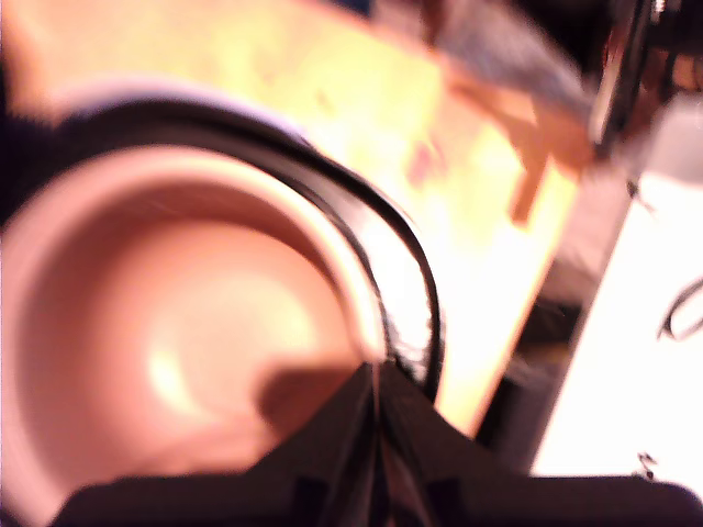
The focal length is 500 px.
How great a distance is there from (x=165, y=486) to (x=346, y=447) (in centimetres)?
3.8

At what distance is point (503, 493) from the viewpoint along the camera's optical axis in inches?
2.16

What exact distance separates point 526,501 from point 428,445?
0.035 metres

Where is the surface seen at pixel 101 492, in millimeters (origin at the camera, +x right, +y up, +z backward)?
(-29, -27, -58)

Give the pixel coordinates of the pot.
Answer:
(166, 351)

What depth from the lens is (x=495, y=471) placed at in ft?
0.242

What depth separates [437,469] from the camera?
0.079m

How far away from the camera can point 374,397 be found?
0.117 m

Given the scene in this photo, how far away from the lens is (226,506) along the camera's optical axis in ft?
0.181

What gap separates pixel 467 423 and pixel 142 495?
1.148ft

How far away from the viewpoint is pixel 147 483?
59mm

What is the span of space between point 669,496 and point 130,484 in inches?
2.39

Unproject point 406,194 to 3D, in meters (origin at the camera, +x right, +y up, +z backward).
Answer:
(0.041, 0.053, -0.391)

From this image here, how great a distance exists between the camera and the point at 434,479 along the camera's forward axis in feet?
0.245

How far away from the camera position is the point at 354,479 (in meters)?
0.097
